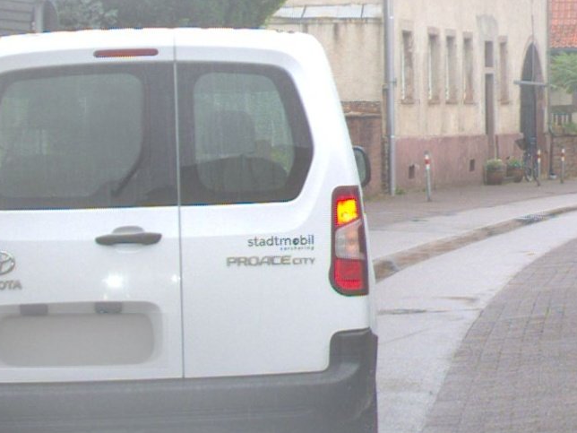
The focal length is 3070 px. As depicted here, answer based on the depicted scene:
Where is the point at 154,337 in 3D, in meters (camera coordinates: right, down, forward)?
(-0.49, 0.44, 11.25)

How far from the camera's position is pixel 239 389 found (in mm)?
11131

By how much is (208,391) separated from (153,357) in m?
0.24

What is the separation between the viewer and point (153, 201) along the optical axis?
11.2m

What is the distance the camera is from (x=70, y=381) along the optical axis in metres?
11.2

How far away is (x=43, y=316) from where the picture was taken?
37.0 feet

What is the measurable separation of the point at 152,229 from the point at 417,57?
5385 centimetres

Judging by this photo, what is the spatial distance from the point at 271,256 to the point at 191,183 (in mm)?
403

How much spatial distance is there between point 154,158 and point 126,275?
439 mm

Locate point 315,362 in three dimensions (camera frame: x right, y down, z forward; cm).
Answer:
(10, 53, 1128)

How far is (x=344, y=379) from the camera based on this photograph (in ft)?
36.8

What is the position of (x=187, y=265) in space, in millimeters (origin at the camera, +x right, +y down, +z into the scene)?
(-364, 179, 11212)

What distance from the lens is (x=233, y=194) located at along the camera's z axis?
445 inches

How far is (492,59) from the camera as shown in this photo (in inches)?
2923

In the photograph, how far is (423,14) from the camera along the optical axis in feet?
217

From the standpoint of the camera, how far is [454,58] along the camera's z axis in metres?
69.2
